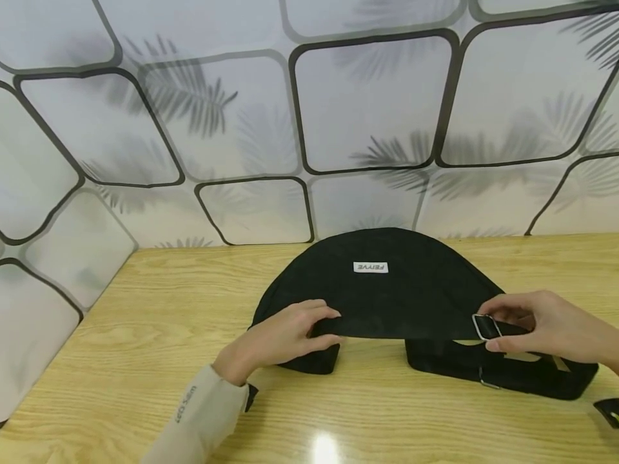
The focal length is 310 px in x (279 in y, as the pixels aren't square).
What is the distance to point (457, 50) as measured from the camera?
35.7cm

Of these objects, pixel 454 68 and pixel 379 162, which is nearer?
pixel 454 68

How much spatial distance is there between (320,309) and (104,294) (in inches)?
17.33

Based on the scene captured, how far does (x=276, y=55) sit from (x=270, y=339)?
1.208ft

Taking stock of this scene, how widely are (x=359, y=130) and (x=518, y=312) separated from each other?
0.328 metres

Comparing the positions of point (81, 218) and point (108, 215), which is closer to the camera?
point (81, 218)

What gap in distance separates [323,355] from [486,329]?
0.662 ft

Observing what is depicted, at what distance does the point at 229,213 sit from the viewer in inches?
22.42

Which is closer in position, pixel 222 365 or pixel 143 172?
pixel 222 365

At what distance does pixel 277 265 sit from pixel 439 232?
319 millimetres

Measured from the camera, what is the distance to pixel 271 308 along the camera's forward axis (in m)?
0.492

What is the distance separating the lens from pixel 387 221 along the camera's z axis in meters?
0.589

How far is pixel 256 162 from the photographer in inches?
18.94

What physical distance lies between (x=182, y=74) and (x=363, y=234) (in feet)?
1.400

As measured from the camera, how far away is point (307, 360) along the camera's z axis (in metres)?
0.426

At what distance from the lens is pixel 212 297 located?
1.791 feet

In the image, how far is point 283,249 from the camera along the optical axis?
630mm

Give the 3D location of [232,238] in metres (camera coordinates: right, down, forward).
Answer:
(-0.158, 0.014, 0.628)

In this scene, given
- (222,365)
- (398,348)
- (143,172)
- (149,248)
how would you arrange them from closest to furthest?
(222,365) < (398,348) < (143,172) < (149,248)

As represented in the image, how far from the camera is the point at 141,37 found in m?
0.353

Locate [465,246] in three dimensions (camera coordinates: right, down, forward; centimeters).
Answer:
(28.9, 2.9, 58.8)

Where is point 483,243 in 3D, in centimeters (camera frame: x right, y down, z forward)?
(32.4, 2.4, 59.3)

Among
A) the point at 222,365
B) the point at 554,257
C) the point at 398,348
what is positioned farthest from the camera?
the point at 554,257
